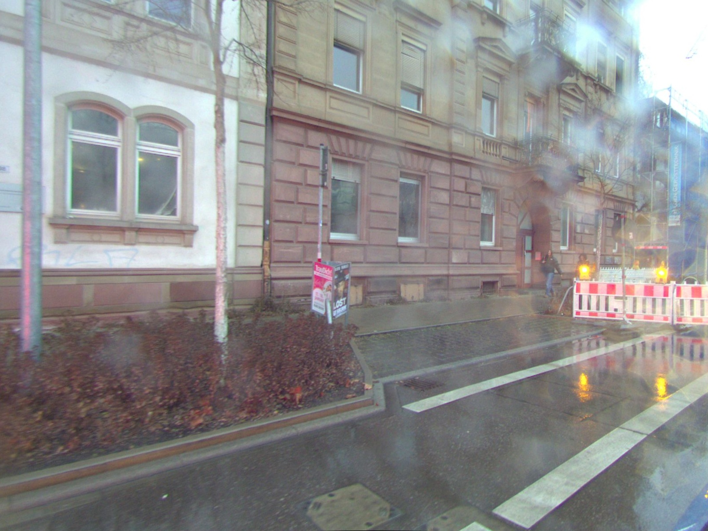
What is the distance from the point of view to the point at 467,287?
45.3ft

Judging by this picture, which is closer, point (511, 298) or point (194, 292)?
point (194, 292)

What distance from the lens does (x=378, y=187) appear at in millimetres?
11516

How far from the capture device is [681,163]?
20.8m

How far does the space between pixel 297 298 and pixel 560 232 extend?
39.8ft

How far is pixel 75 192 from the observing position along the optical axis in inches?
309

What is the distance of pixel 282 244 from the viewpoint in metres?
9.90

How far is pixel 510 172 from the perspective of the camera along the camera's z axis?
1515cm

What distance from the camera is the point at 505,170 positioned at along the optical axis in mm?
14891

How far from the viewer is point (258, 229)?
9561 millimetres

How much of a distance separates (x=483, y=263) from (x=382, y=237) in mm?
4427

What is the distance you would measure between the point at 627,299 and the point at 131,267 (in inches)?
409

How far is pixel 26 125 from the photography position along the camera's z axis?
23.9ft

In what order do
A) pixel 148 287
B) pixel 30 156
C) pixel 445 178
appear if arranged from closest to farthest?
pixel 30 156 < pixel 148 287 < pixel 445 178

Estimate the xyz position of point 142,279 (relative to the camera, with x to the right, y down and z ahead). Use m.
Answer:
(-3.89, 0.25, 8.29)

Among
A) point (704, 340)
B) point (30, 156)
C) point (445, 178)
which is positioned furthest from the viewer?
point (445, 178)

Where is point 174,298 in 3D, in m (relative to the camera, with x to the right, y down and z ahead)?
(-3.44, 0.60, 8.64)

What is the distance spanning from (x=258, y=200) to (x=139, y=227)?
2393 mm

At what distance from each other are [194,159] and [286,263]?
2812mm

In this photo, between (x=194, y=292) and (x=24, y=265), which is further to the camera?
(x=194, y=292)

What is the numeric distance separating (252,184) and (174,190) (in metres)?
1.55

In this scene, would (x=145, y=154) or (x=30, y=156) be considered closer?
(x=30, y=156)

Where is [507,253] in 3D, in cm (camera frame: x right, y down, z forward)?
(536, -39, 1508)
